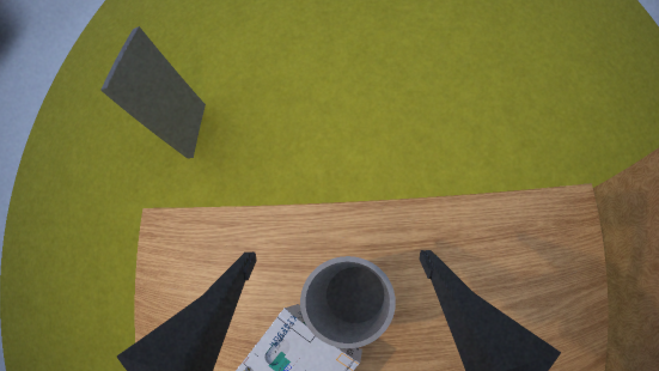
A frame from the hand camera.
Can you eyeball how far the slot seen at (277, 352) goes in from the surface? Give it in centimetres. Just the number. 0.7
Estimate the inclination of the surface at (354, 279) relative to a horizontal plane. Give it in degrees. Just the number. 0
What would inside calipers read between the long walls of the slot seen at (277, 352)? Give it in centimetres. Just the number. 1.7
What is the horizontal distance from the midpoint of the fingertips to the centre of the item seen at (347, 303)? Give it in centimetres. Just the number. 3.2
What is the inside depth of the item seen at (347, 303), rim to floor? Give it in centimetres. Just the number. 9.8
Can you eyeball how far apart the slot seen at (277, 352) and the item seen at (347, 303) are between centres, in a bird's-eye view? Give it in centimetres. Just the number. 9.6
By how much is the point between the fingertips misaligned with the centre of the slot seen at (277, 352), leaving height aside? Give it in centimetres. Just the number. 11.9
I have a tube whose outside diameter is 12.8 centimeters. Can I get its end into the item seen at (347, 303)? nope
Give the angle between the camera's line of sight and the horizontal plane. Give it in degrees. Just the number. 69
